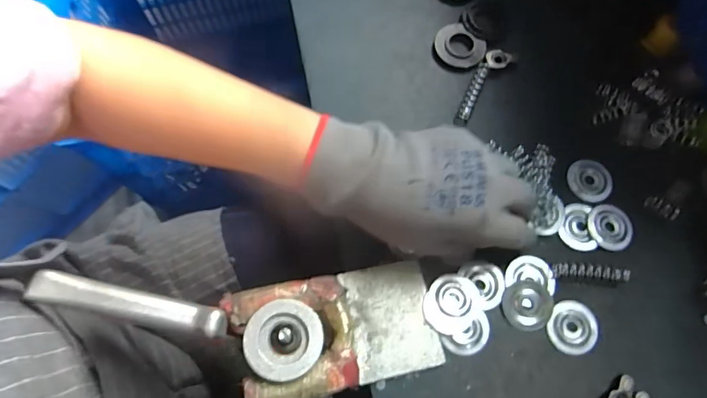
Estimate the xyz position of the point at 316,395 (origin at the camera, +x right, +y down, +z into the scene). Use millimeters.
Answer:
(-22, 118, 264)

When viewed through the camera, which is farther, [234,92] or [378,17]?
[378,17]

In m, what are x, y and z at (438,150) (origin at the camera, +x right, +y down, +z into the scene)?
(0.052, -0.029, 0.266)

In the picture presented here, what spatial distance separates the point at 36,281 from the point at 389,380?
225 millimetres

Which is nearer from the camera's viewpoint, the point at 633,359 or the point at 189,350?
the point at 633,359

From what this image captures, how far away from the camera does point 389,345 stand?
11.68 inches

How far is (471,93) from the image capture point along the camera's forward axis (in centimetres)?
36.4

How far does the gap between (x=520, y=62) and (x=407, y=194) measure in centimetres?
19.7

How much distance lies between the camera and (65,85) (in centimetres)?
24.9

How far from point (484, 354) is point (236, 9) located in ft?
3.11

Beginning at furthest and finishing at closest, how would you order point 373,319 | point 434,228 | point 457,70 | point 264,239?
1. point 264,239
2. point 457,70
3. point 373,319
4. point 434,228

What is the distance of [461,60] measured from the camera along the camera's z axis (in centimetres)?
37.2

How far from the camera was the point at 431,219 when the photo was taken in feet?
0.84

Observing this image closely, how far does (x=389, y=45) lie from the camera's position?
37.6 cm

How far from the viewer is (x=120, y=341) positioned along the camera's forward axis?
1.266 ft

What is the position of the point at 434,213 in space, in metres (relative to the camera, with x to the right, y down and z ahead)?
(0.047, 0.009, 0.256)

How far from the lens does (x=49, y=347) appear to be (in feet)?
0.82

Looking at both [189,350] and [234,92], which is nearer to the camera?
[234,92]

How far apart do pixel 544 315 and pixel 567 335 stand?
20mm

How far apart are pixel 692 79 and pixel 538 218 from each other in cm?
18.7

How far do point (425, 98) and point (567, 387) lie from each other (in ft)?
0.77

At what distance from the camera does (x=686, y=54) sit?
362 millimetres

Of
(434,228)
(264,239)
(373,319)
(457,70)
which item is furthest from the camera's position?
(264,239)
